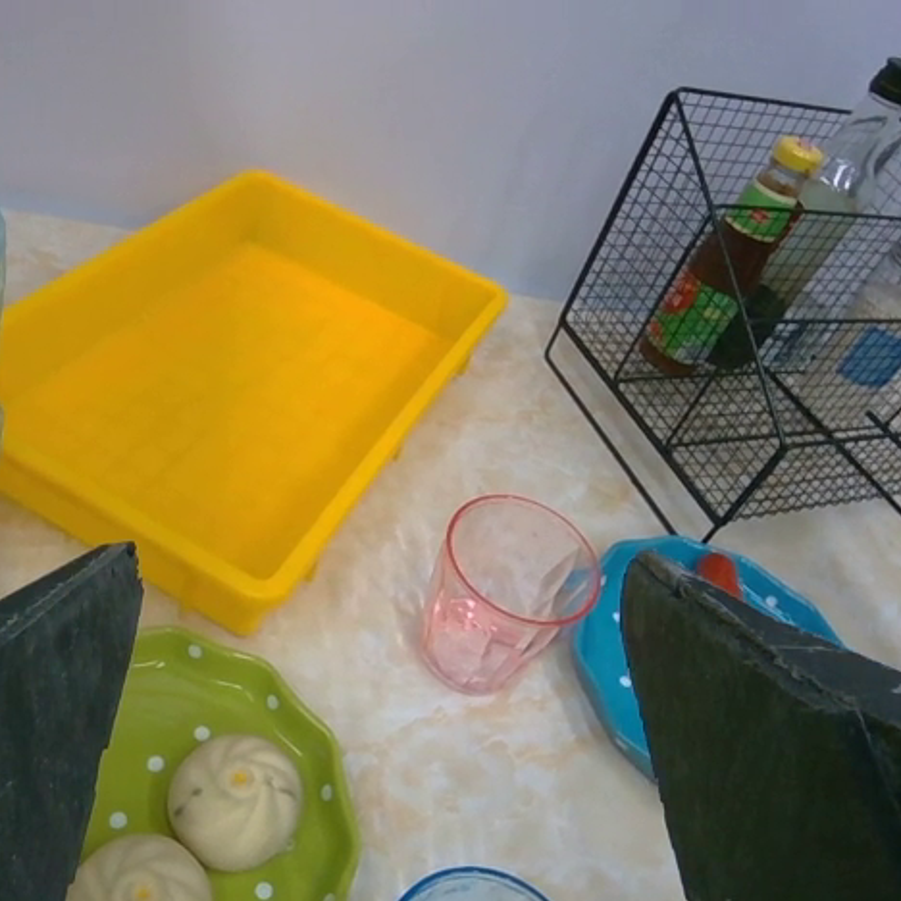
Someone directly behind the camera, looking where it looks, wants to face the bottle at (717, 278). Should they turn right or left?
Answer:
right
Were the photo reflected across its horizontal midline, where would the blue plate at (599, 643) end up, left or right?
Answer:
right
